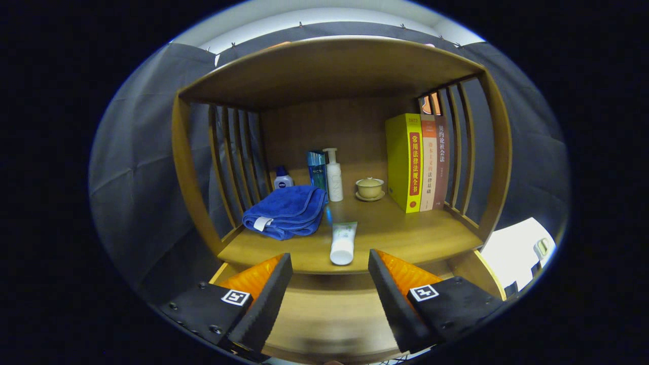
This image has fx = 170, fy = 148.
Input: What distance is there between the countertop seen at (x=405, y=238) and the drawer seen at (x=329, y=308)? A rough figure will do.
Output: 9 inches
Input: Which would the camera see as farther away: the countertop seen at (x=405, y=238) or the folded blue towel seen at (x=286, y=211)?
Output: The folded blue towel
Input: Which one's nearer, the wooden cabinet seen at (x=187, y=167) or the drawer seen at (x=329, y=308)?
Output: The wooden cabinet
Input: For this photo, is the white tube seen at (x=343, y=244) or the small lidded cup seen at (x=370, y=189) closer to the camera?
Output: The white tube
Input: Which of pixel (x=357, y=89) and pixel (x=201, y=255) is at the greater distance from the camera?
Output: Pixel (x=201, y=255)
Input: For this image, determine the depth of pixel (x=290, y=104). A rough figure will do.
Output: 18 inches
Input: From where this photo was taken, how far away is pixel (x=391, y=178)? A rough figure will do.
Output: 19 inches
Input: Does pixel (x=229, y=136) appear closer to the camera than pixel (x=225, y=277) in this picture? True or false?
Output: False
